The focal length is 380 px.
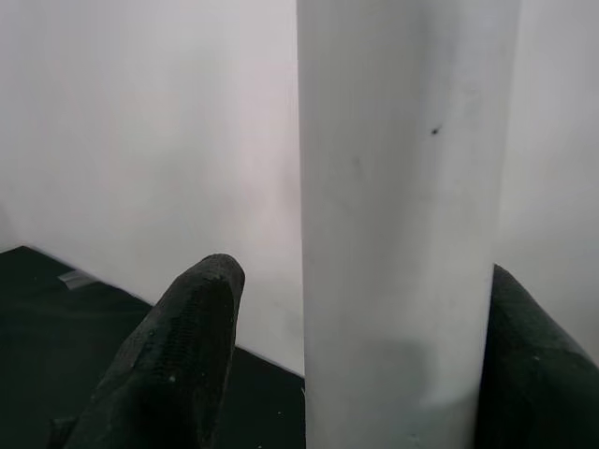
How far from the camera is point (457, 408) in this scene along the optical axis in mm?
63

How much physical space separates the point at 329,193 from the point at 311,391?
38 millimetres

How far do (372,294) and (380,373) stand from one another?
0.51 inches

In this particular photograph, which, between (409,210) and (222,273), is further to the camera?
(222,273)

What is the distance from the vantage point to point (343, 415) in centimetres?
6.6

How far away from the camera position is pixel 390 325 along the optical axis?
61 mm

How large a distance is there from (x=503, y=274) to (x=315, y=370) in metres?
0.042

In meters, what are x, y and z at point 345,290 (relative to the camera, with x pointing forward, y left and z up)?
(0.064, -0.007, -0.011)

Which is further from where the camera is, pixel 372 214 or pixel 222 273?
pixel 222 273

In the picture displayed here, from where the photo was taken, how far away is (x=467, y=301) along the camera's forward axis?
62mm

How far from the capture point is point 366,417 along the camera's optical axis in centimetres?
6.4

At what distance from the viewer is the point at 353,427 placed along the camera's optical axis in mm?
65

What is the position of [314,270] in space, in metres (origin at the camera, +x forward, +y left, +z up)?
(0.066, -0.002, -0.008)

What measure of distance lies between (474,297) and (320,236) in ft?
0.089

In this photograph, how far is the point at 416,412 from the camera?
0.201 ft

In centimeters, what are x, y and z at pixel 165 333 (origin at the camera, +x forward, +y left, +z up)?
(6.5, 2.3, -1.9)

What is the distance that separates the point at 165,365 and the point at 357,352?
0.102 feet

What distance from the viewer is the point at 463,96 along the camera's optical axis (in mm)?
56

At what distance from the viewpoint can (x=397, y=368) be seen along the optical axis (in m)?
0.061

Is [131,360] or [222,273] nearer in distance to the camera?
[131,360]
